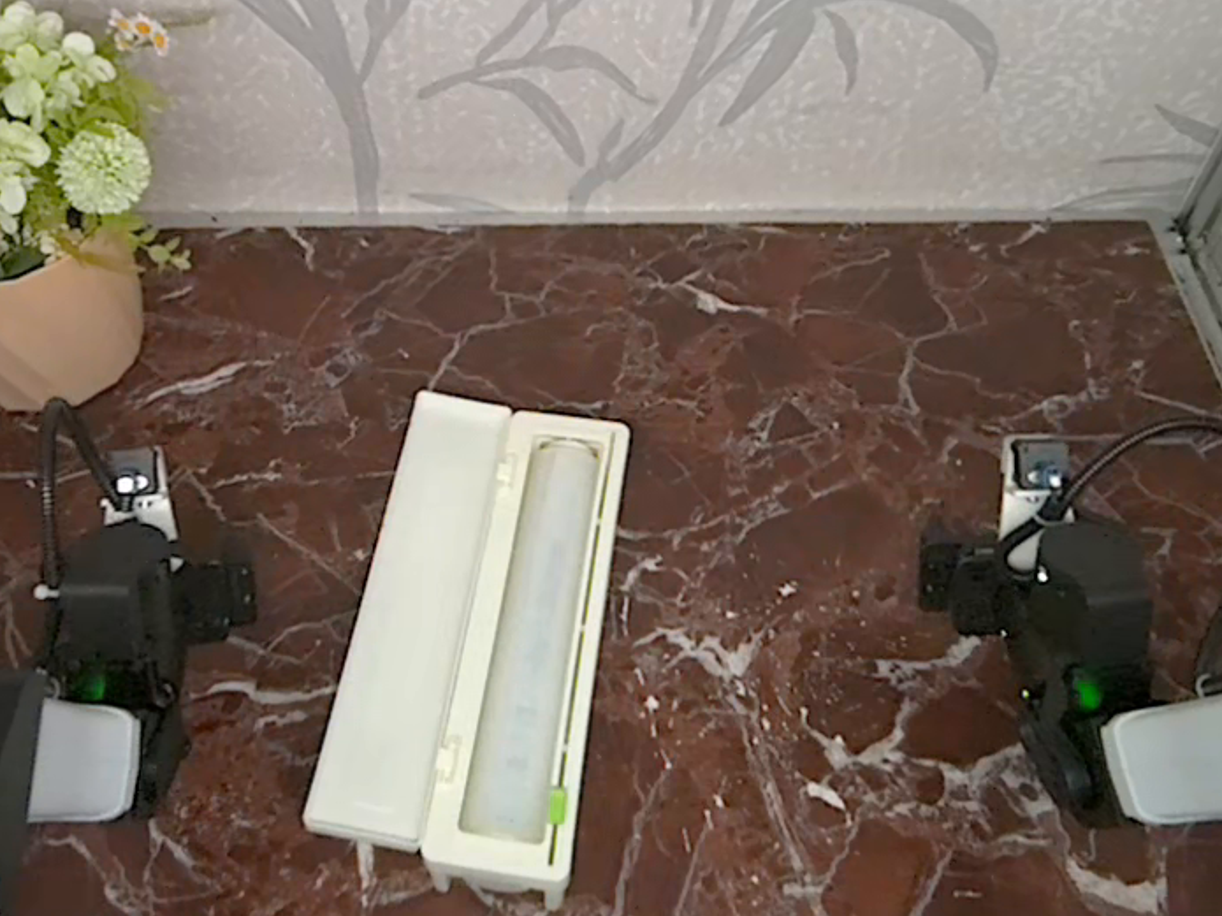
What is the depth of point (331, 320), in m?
1.160
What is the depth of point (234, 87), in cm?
115.9
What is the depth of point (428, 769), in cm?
81.8
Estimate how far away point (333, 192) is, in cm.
125.1
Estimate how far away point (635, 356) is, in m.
1.136
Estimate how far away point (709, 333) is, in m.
1.155
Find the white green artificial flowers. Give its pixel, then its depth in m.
(69, 109), 0.884 m
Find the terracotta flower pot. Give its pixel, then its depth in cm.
(74, 320), 96.0 cm
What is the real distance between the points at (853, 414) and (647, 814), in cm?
38.8
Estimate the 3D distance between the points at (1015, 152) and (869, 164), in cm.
13.6
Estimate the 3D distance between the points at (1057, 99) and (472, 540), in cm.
69.0
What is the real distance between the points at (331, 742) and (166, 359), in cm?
43.9
